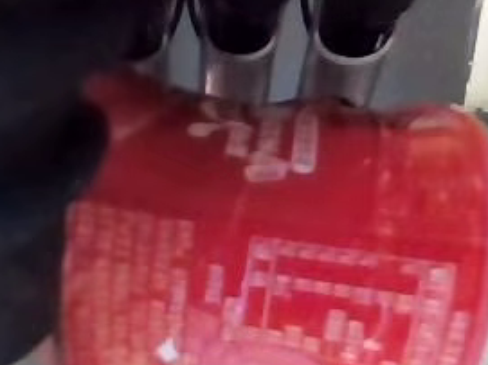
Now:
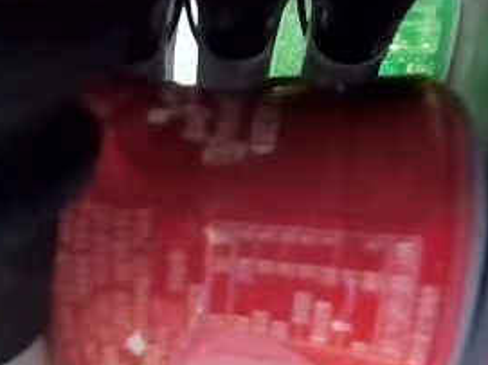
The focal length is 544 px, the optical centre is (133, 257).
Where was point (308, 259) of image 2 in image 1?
moved
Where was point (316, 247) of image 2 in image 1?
moved
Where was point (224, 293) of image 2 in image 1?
moved
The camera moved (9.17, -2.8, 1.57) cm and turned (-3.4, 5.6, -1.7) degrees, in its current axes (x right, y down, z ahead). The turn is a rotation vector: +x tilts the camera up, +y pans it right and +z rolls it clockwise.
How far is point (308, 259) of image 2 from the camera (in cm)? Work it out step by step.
Match in image 1: it moved, so can't triangulate
Estimated depth ≈ 8.9 cm
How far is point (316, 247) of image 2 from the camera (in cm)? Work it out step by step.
Match in image 1: it moved, so can't triangulate
Estimated depth ≈ 8.9 cm
